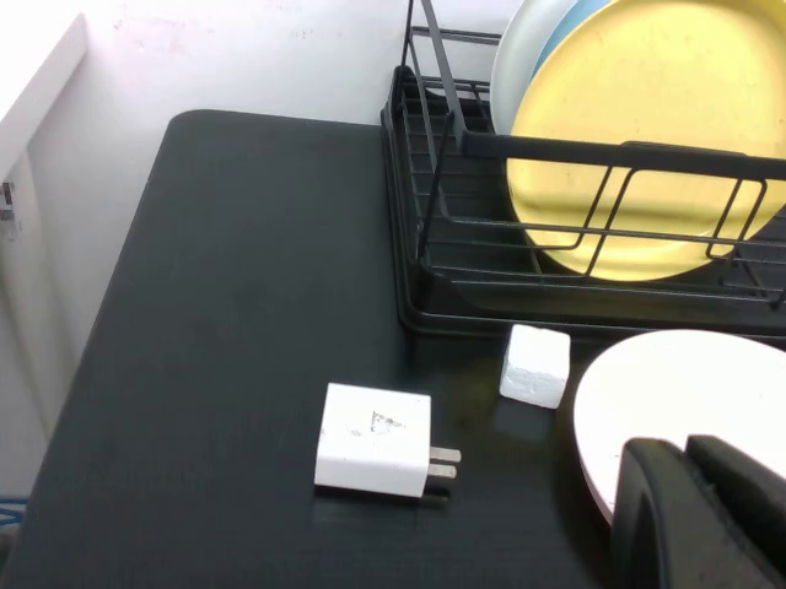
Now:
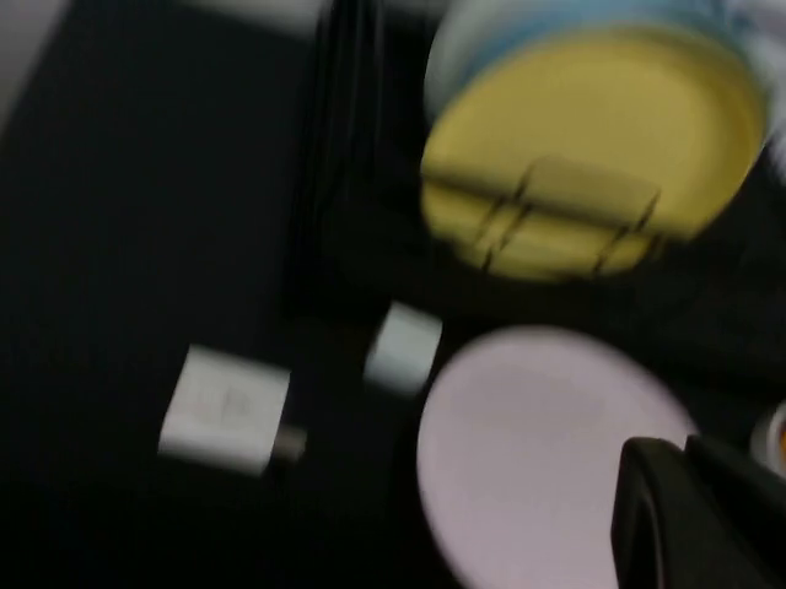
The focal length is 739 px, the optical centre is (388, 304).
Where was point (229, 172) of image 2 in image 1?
[329, 257]
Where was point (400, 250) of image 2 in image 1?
[506, 288]
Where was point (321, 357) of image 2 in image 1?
[455, 388]
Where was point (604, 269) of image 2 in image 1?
[717, 270]
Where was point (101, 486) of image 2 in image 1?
[267, 525]
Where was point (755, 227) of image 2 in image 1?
out of view
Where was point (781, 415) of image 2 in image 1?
out of view
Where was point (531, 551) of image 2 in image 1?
hidden
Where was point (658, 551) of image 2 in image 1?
on the gripper
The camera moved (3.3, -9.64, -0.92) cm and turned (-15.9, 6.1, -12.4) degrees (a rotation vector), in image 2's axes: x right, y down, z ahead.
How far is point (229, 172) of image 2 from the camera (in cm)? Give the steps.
Same point in image 1: (329, 257)
Lens distortion: small
Without the rotation = (329, 257) rotated by (15.9, -6.1, 12.4) degrees = (279, 19)
Shift in y = 19 - 172 = -153 px
Pixels from centre = 19 - 304 = -285 px
Depth = (focal length * move down - pixels from centre * move ahead) / shift = (739 * (-9.64) - (-285) * (-0.92)) / (-153) = (-7123.96 - 262.2) / (-153) = -7386.16 / (-153) = 48.3 cm
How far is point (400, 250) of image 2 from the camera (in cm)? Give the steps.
Same point in image 1: (506, 288)
Lens distortion: small
Without the rotation = (506, 288) rotated by (15.9, -6.1, 12.4) degrees = (453, 98)
Shift in y = 98 - 250 = -152 px
Pixels from centre = 98 - 304 = -206 px
Depth = (focal length * move down - pixels from centre * move ahead) / shift = (739 * (-9.64) - (-206) * (-0.92)) / (-152) = (-7123.96 - 189.52) / (-152) = -7313.48 / (-152) = 48.1 cm
